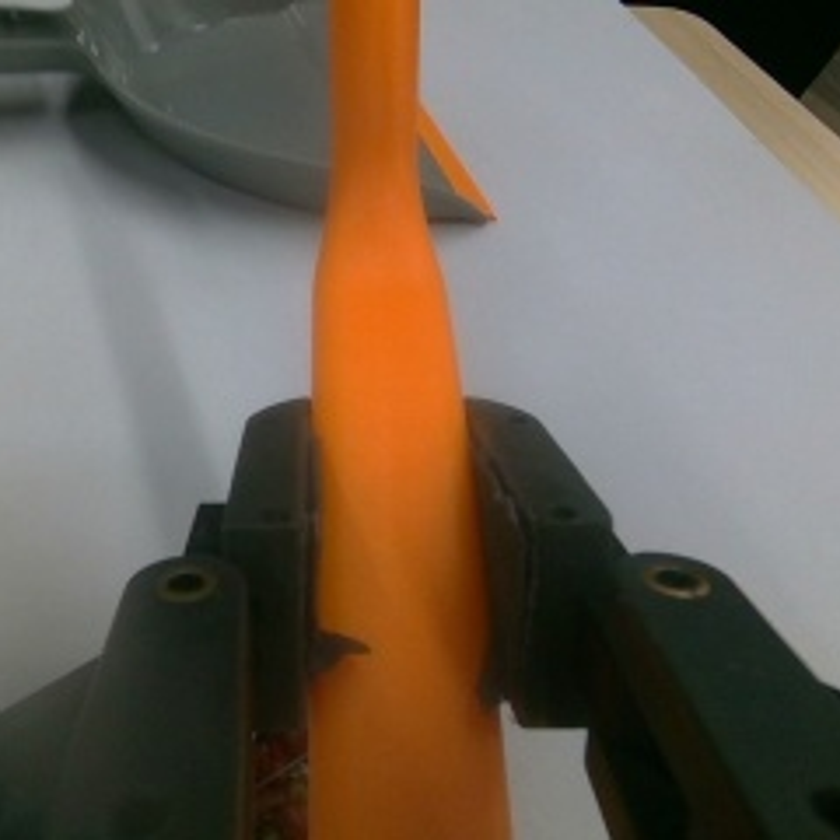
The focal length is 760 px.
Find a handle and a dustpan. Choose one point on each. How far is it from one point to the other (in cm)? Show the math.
Handle: at (386, 295), depth ≈ 9.5 cm
Dustpan: at (250, 106), depth ≈ 32.8 cm
Offset across the image ≈ 12.6 cm
Depth offset = 32.8 - 9.5 = 23.3 cm
Total distance = √(offset across the image² + depth offset²) = √(12.6² + 23.3²) = 26.5 cm
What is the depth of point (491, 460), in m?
0.089
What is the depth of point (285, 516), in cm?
7.8
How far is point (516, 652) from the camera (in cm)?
7.9
